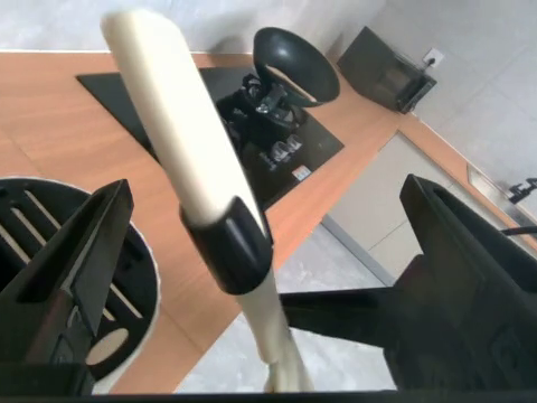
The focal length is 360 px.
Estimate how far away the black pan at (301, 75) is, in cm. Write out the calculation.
Physical span ≈ 26.5 cm
Edges: (254, 39), (332, 99)
Span in pixels = √((332 − 254)² + (99 − 39)²) = 98 px
Depth = focal length × physical span ÷ span in pixels = 360 × 26.5 ÷ 98 = 97.3 cm
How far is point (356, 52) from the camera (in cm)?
167.3
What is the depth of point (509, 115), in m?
1.767
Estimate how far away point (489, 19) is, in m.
1.672
